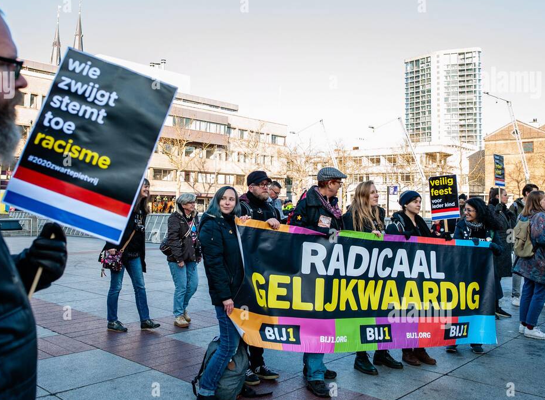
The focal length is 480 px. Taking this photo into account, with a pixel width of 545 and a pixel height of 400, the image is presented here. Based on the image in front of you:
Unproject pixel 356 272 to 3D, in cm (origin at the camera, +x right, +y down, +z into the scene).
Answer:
(90, 79, 535)

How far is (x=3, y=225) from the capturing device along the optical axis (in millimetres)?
16247

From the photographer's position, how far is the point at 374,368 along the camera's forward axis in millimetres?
5458

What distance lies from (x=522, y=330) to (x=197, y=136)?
192 feet

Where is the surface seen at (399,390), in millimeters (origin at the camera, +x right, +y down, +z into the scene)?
(1261, 1892, 4950)

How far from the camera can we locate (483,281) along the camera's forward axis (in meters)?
6.34

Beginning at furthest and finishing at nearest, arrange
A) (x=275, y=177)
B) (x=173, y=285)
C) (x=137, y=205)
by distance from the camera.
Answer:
1. (x=275, y=177)
2. (x=173, y=285)
3. (x=137, y=205)

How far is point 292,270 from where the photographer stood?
16.5 feet

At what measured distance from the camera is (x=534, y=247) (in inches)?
292

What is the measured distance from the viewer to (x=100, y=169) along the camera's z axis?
2.05m

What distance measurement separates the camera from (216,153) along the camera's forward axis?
2595 inches

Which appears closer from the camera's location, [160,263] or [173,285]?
[173,285]

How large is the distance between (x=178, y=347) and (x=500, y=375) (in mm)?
3730

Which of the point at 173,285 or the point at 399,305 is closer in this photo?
the point at 399,305

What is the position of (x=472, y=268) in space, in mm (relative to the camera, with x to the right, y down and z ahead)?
(2518, 863, 6295)

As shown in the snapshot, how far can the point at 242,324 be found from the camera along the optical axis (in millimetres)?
4648

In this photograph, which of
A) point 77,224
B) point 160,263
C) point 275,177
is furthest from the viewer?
point 275,177

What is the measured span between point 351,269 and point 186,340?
2549 millimetres

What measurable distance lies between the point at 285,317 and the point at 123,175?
3192 millimetres

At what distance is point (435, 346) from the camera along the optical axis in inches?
228

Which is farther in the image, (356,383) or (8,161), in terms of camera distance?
(356,383)

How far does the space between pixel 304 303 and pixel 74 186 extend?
11.2 feet

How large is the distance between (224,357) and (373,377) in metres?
1.87
